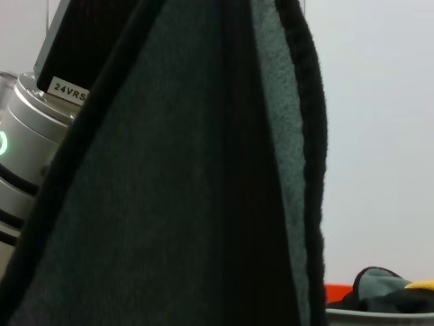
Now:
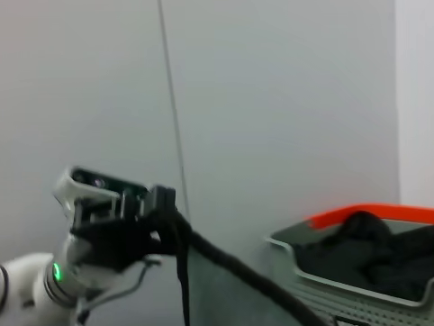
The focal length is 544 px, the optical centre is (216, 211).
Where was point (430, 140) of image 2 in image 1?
[335, 216]
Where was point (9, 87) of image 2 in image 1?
out of view
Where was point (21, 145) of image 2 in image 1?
out of view
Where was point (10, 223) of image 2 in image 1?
out of view
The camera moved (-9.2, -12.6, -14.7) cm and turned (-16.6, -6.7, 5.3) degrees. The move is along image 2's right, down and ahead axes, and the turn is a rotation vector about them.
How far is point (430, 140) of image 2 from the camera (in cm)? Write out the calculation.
Match in image 1: (335, 216)
Lens distortion: small
Corrected for the turn = (335, 216) rotated by (16.6, 6.7, -5.3) degrees = (403, 36)
Parallax in y = 36 - 140 = -104 px
Pixels from centre = 36 - 211 = -175 px
Depth = (focal length * move down - pixels from centre * move ahead) / parallax = (544 * (-12.6) - (-175) * (-14.7)) / (-104) = (-6854.4 - 2572.5) / (-104) = -9426.9 / (-104) = 90.6 cm
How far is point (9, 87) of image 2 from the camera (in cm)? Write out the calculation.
Match in image 1: out of view, so can't triangulate
Depth ~ 71.9 cm
